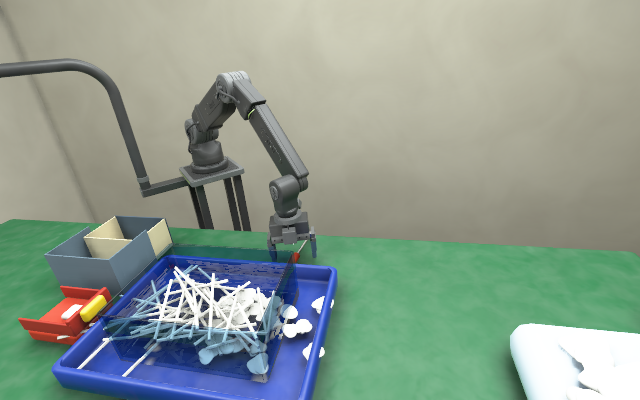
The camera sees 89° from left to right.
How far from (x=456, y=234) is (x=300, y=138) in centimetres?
112.7

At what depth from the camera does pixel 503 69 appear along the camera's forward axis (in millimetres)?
1579

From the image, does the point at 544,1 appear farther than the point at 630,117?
No

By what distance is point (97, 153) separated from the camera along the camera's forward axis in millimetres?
2294

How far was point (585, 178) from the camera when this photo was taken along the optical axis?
1.729m

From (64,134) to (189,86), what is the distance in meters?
1.085

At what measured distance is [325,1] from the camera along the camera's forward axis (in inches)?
62.90

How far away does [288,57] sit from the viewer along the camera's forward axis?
68.89 inches

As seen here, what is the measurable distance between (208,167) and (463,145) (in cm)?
134.6

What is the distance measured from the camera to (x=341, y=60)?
5.592ft

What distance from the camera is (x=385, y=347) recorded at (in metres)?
0.616

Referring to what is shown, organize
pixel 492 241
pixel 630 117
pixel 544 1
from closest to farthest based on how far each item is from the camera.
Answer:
pixel 544 1 → pixel 630 117 → pixel 492 241

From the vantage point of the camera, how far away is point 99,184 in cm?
242.1

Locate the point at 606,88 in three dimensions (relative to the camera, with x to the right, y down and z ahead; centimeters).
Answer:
(134.2, -52.2, 153.1)

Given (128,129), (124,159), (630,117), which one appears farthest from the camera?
(124,159)

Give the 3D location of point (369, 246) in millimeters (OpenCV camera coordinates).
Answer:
(138, 129, 909)

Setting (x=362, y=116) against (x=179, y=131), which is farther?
(x=179, y=131)

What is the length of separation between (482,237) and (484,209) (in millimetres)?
195

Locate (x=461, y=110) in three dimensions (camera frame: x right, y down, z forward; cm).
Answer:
(73.6, -46.5, 169.9)

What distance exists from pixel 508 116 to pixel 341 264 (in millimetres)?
1359

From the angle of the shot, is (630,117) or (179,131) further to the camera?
(179,131)

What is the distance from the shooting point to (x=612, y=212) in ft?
5.842

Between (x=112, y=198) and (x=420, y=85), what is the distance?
2.292m
